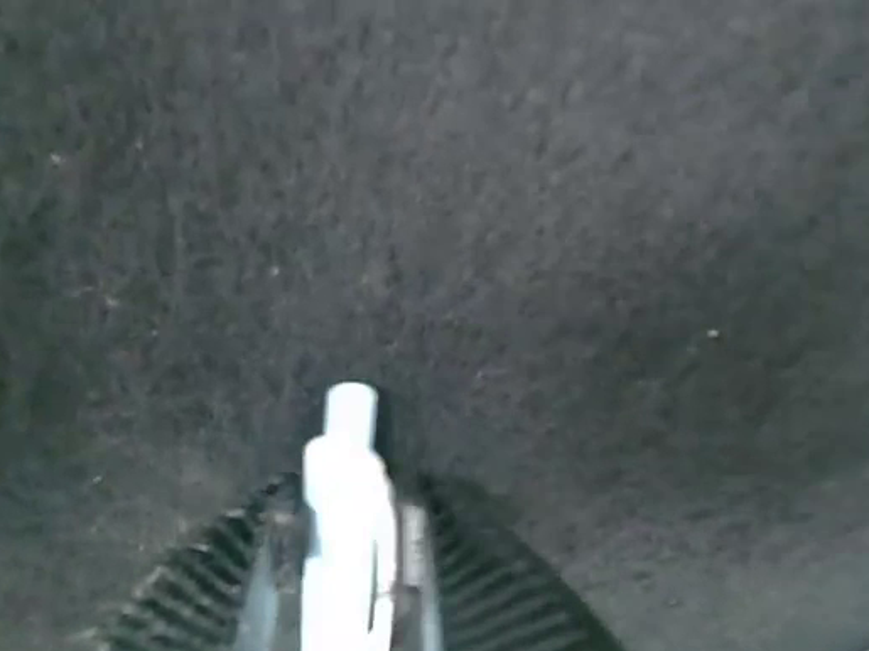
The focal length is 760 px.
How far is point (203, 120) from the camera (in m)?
0.098
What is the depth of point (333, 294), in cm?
10.9
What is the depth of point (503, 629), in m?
0.095
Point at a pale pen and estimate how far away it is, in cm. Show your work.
Position in the image: (341, 641)
Edges: (301, 595), (392, 597)
Span in the image = √((392 − 301)² + (597 − 595)²) = 91 px
True span ≈ 1.5 cm
Distance from the camera = focal length × true span / span in the image = 760 × 1.5 / 91 = 12.5 cm
